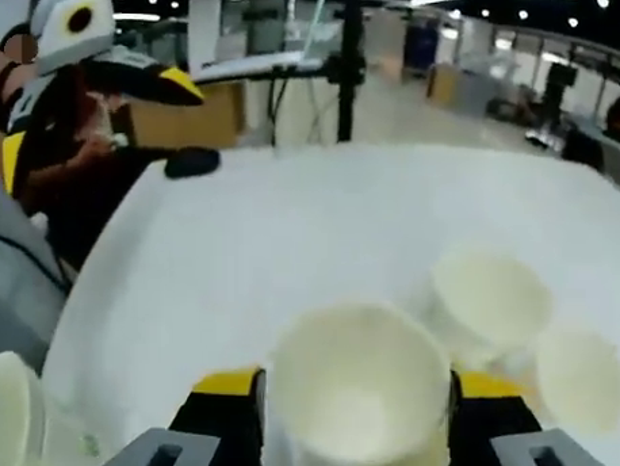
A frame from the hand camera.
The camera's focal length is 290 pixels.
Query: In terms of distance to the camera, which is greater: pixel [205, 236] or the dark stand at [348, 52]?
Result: the dark stand at [348, 52]
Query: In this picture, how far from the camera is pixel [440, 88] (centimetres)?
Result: roughly 420.0cm
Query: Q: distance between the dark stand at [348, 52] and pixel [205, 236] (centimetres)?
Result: roughly 48.4cm
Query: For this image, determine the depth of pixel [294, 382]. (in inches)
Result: roughly 3.9in
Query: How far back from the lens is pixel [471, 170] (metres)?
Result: roughly 0.446m
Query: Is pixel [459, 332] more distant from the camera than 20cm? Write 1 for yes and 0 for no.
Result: 0
